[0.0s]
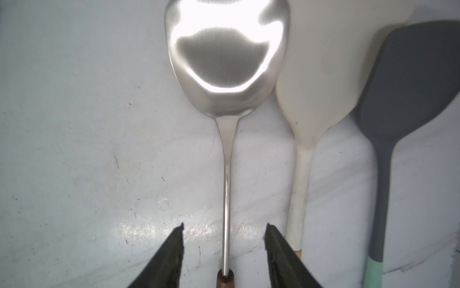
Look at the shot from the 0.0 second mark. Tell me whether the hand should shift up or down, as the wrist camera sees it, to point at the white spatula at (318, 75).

up

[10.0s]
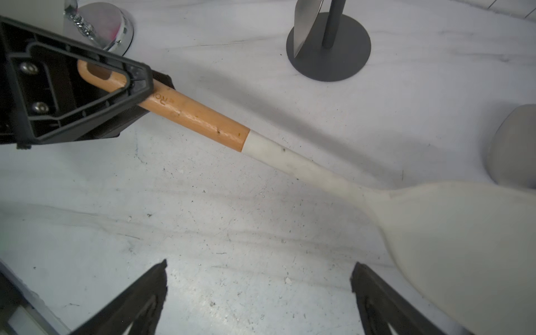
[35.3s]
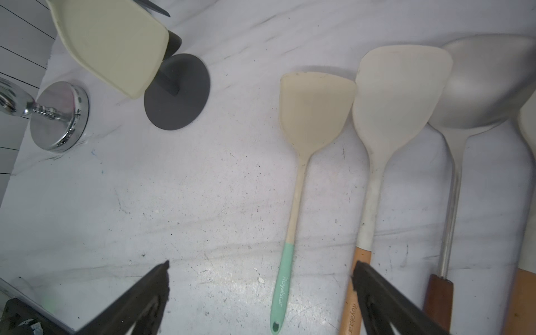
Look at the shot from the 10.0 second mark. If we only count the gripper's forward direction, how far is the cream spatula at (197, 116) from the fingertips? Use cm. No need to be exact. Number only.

7

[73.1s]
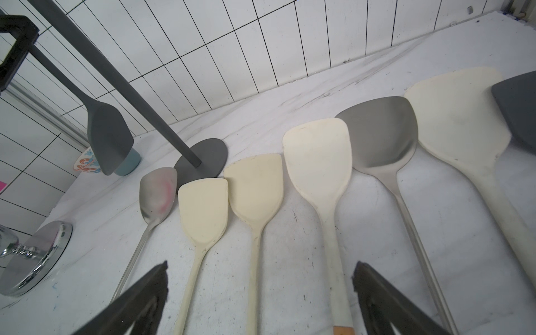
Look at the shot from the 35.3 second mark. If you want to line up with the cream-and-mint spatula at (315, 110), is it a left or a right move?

right

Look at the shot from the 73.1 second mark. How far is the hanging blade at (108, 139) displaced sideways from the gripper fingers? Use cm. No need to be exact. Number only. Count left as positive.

+23

